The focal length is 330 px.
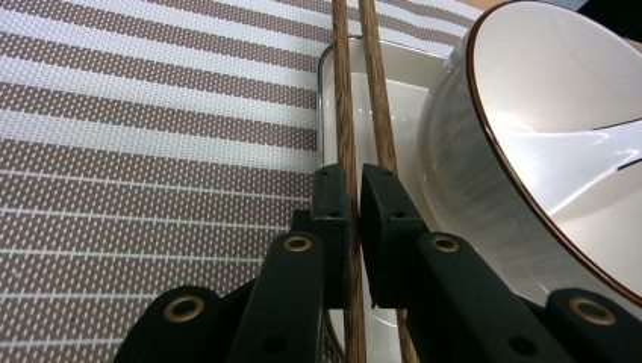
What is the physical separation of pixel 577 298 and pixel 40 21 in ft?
0.63

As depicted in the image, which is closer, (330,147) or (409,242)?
(409,242)

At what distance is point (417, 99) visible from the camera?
6.85 inches

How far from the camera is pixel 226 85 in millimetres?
144

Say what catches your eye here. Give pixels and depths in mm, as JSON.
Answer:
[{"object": "bowl", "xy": [545, 114], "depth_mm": 147}]

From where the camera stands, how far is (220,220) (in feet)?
0.40

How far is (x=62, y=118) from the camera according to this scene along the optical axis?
0.12 meters

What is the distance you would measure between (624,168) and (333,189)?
133mm

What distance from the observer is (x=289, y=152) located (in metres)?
0.14

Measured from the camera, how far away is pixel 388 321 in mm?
105

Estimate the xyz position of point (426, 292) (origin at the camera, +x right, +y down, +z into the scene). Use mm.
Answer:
(22, 23, 68)

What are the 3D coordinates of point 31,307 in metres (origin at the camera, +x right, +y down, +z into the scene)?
(-0.083, 0.037, 0.094)

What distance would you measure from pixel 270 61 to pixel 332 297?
0.12 meters

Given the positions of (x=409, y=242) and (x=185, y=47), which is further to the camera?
(x=185, y=47)

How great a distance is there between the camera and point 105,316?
0.323 feet

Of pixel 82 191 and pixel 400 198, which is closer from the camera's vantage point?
pixel 400 198

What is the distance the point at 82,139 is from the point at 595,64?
0.666 feet

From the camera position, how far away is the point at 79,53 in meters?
0.13
